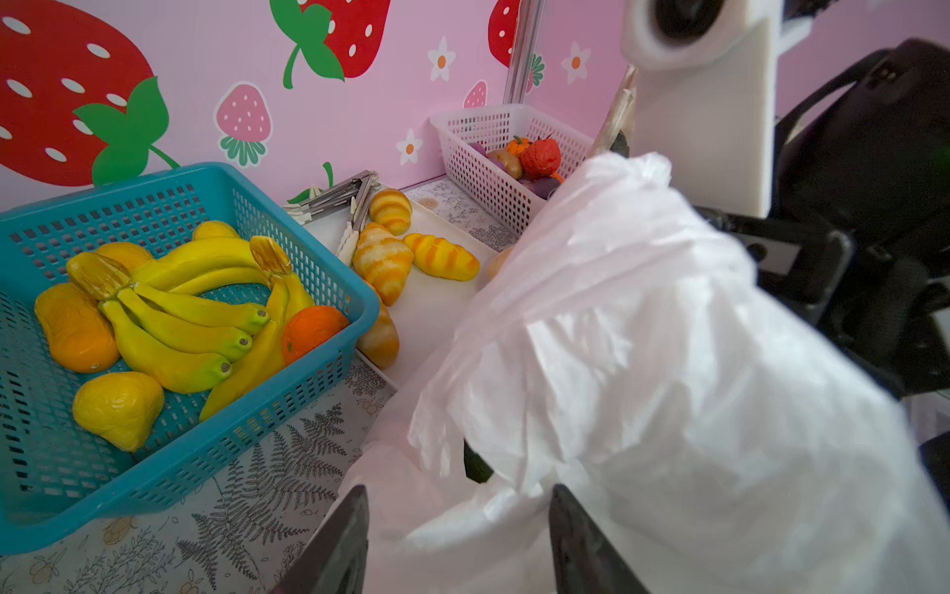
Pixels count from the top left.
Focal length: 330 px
1. Is the separation between the white plastic grocery bag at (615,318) and the tool tip below 9 cm?
Yep.
2. To get my fingers lined up with the white tray at (427,312), which way and how far do I move sideways? Answer in a sentence.
Measured left/right from the fingertips, the white tray at (427,312) sits 4 cm left.
3. The white tray at (427,312): still ahead of the fingertips after they advance 20 cm in the direction they face?
Yep.
